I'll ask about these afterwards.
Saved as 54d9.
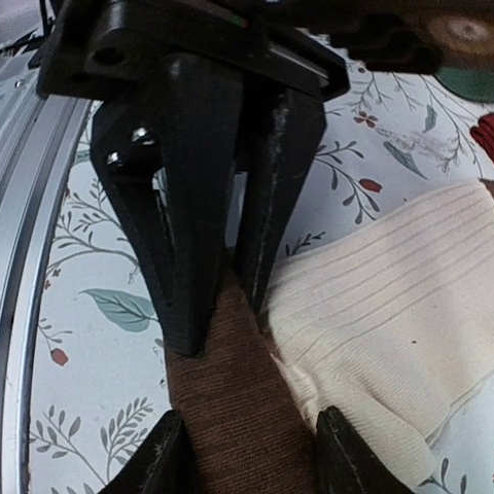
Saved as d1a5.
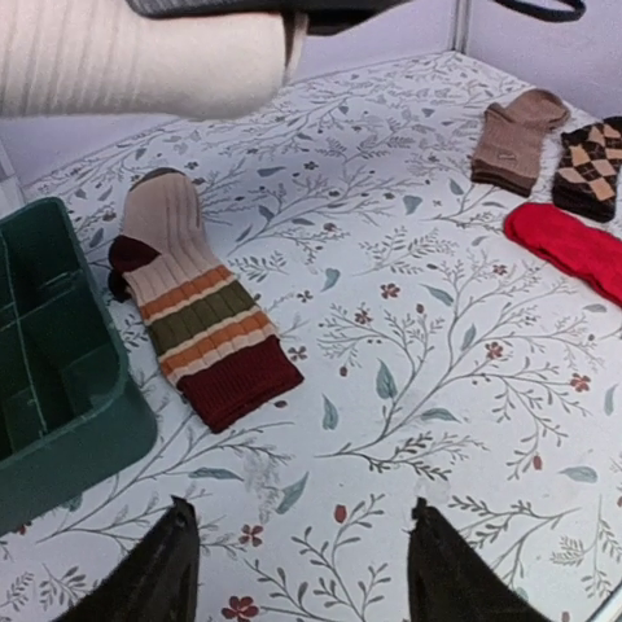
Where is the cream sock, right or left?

left

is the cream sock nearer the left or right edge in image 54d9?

right

